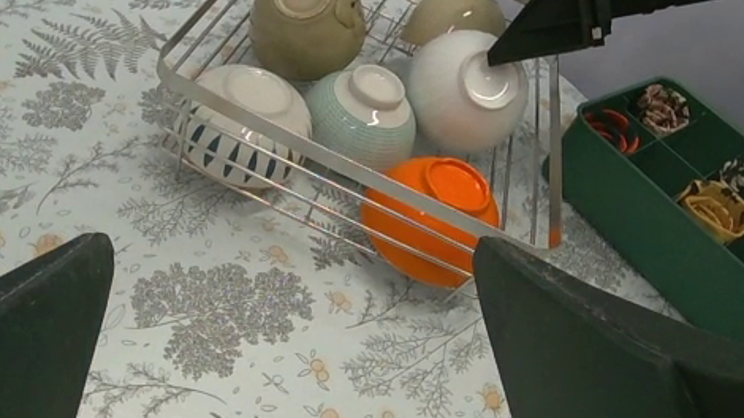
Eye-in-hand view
The along-axis distance from the fingertips to the orange bowl seen at 445,179 works out to 221 millimetres.
The side offset from the fingertips to the orange bowl seen at 445,179 works out to 114 millimetres right.
Ignoring sideways offset, the small white bowl seen at 466,103 is ahead of the fingertips along the tool axis by 309 millimetres.
Aligning the TCP with the small white bowl seen at 466,103 requires a shift to the right.
